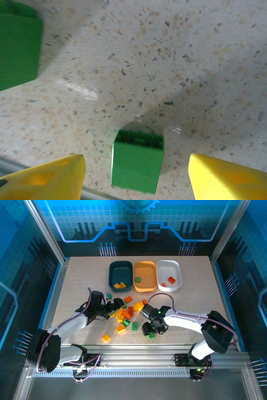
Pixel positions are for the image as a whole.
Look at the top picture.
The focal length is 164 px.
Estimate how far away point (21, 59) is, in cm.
9.2
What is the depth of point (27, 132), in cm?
12.8
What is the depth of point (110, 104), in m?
0.11
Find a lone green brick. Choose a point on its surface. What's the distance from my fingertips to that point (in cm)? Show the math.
Where the fingertips would meet: pixel (136, 162), depth ≈ 9.3 cm
Lone green brick: pixel (137, 166), depth ≈ 10.4 cm
Forward = object depth - fingertip depth = 10.4 - 9.3 = 1.1 cm
Right of the fingertips ≈ 0.1 cm
Down from the fingertips ≈ 0.7 cm
Total distance = sqrt(forward^2 + right^2 + down^2) = sqrt(1.1^2 + 0.1^2 + 0.7^2) = 1.3 cm
